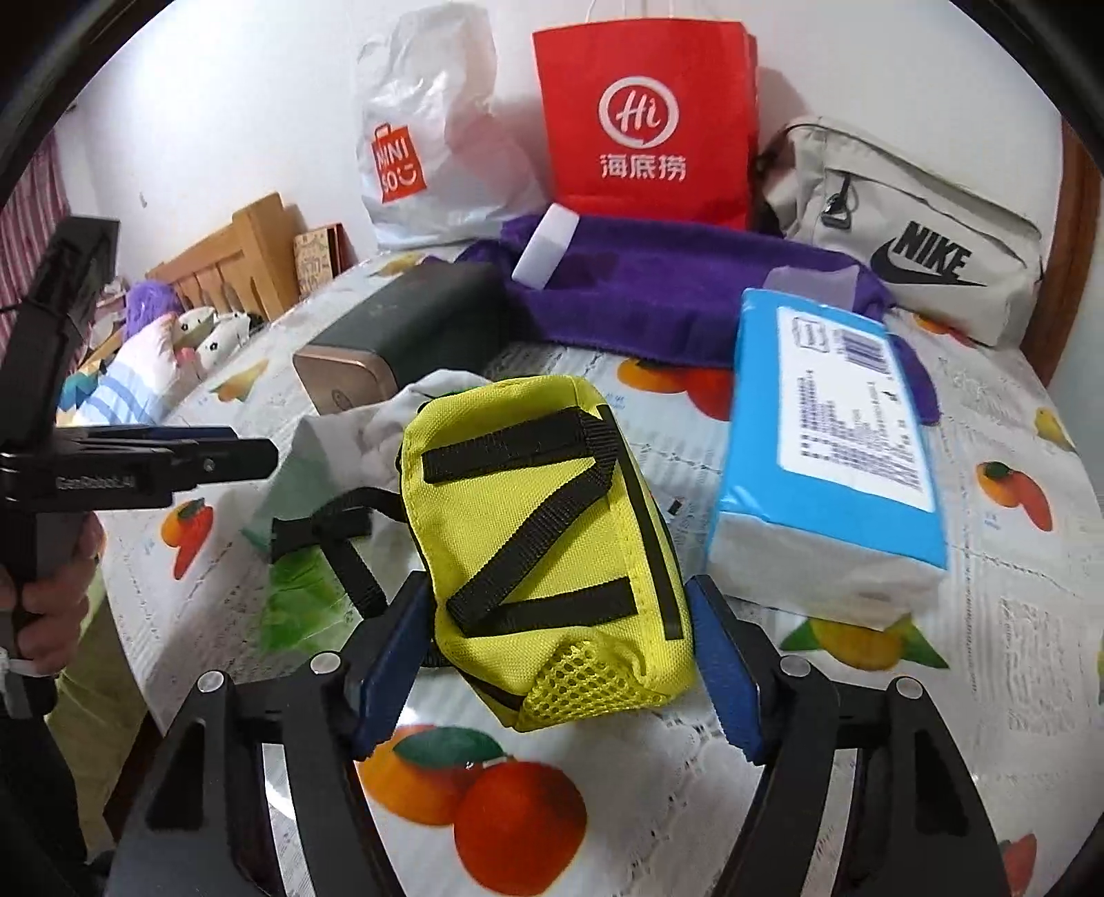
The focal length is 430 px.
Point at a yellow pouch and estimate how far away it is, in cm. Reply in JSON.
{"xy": [538, 528], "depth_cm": 11.1}
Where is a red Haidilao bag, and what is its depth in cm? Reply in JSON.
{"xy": [664, 138], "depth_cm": 32.9}
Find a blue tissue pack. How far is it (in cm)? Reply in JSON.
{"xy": [826, 521], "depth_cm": 10.8}
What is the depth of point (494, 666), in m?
0.10
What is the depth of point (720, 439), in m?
0.21
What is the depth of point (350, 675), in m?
0.07
